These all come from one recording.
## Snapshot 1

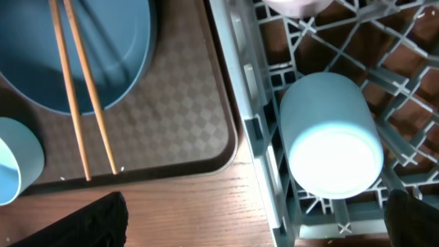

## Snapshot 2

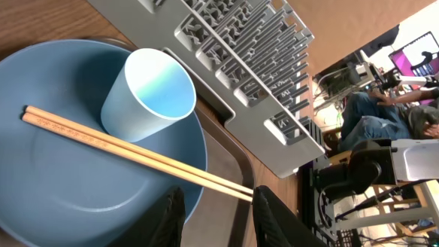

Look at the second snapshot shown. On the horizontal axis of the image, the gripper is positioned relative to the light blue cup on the right.
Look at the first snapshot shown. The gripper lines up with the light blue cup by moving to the right.
